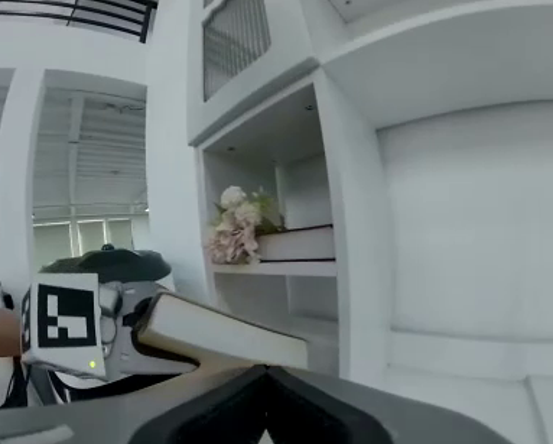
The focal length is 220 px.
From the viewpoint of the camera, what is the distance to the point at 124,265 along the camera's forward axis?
59.9 centimetres

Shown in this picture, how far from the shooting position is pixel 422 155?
37.2 centimetres

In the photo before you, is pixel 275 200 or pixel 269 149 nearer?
pixel 269 149

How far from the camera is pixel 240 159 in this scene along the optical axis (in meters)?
0.486

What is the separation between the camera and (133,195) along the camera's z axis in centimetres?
470.2

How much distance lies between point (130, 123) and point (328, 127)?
9.136ft

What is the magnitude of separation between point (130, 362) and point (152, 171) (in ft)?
4.565

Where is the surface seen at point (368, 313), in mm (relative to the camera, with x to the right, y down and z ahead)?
(127, 120, 267)

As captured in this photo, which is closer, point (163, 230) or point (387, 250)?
point (387, 250)

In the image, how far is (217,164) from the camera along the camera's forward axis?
0.437 m

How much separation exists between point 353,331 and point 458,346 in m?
0.276

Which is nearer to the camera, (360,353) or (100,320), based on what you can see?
(100,320)

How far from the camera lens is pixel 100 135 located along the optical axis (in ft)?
7.142

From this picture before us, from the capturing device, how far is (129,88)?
1.417 metres

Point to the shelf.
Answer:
(500, 71)

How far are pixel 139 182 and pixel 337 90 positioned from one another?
186.97 inches

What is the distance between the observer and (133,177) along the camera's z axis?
12.146 ft

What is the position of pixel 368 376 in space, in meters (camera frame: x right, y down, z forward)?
(0.146, 0.229, 0.267)
